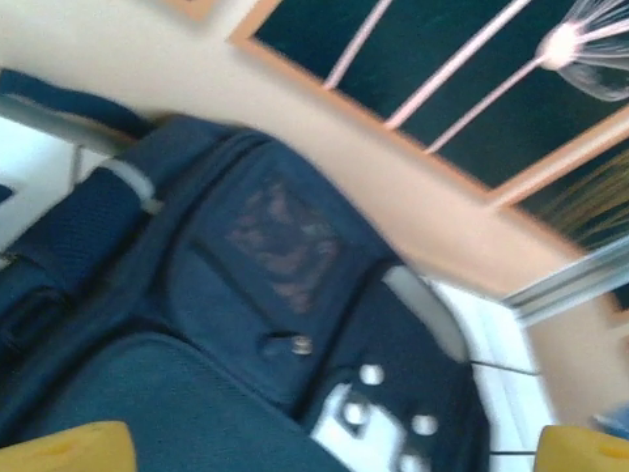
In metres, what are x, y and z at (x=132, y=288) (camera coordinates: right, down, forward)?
(-0.092, 0.027, 0.262)

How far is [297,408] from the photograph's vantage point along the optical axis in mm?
309

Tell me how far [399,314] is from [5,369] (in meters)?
0.268

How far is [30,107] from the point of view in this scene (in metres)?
0.346

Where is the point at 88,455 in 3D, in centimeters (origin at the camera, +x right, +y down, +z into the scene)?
(-3.4, 3.3, 7.7)

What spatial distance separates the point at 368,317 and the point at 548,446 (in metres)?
0.292

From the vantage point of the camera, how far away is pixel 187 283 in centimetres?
28.4

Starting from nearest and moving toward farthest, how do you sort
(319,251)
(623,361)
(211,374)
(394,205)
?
(211,374)
(319,251)
(394,205)
(623,361)

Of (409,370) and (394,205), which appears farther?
(394,205)

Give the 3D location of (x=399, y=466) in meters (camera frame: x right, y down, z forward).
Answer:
(0.058, 0.158, 0.346)

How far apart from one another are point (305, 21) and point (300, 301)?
186 millimetres

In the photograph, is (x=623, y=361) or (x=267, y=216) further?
(x=623, y=361)

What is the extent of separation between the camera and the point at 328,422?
0.318 metres

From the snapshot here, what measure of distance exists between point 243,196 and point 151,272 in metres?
0.093

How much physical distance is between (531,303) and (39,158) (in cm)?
66.3

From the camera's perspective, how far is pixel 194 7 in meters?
0.328

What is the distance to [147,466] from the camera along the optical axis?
221mm

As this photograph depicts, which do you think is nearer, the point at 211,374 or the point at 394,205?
the point at 211,374

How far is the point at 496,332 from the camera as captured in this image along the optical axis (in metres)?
0.648

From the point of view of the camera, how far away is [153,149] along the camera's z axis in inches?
13.06

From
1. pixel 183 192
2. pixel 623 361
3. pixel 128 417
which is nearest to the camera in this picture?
pixel 128 417

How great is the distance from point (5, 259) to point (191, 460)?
0.134 meters

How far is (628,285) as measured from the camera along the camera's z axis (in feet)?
2.235
